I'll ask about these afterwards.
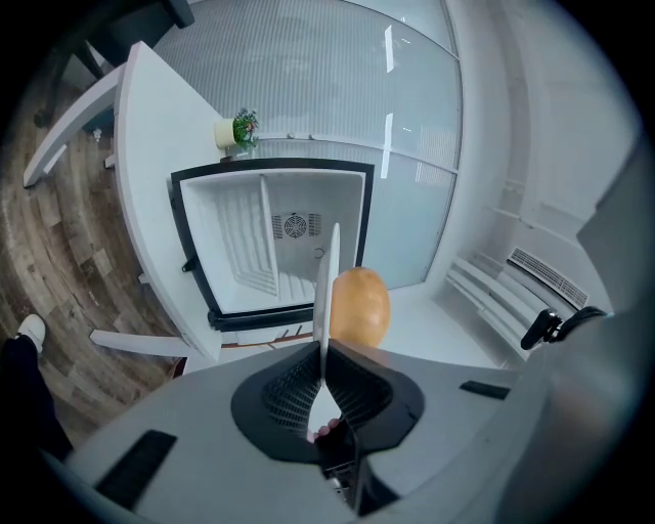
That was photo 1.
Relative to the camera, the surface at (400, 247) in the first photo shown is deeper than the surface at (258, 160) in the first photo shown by 33.9in.
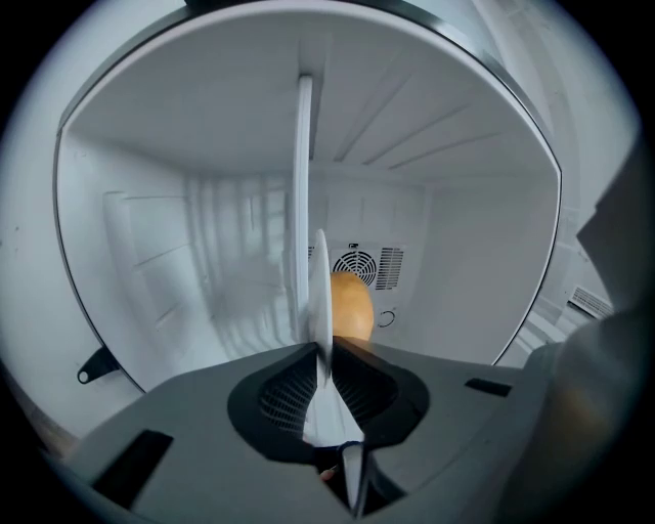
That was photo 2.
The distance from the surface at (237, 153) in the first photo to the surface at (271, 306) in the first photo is 26.4in.
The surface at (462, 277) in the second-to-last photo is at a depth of 51.1in.
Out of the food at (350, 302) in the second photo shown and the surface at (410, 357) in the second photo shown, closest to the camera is the surface at (410, 357) in the second photo shown.
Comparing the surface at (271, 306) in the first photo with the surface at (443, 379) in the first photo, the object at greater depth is the surface at (271, 306) in the first photo.
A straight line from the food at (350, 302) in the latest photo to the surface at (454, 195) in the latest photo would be 8.7in long.
